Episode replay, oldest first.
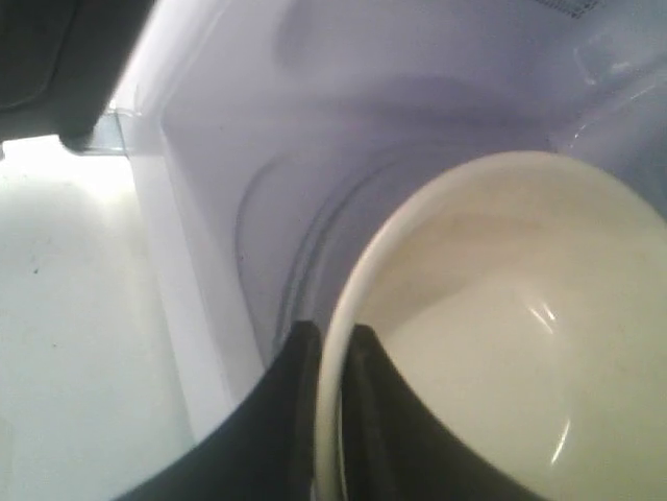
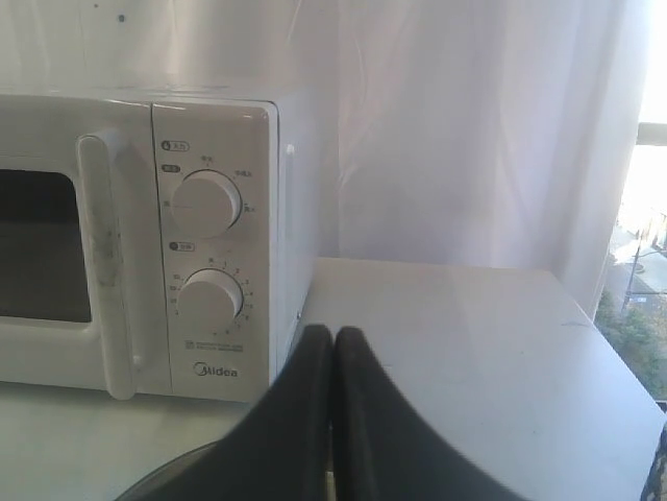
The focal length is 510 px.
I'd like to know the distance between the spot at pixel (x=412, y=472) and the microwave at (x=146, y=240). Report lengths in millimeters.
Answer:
315 mm
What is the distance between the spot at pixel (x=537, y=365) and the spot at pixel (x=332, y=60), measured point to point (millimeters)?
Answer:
418 mm
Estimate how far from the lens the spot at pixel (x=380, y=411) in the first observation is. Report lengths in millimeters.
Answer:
81 mm
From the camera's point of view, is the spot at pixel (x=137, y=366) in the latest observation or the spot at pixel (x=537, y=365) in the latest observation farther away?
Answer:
the spot at pixel (x=537, y=365) in the latest observation
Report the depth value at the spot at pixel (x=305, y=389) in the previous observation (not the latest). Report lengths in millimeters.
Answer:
87 mm
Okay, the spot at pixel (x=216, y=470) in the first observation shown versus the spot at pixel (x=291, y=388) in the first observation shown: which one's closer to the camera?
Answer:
the spot at pixel (x=216, y=470) in the first observation shown
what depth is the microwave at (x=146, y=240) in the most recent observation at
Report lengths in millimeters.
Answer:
349 mm
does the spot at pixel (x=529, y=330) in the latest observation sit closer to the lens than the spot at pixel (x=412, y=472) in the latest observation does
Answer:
no
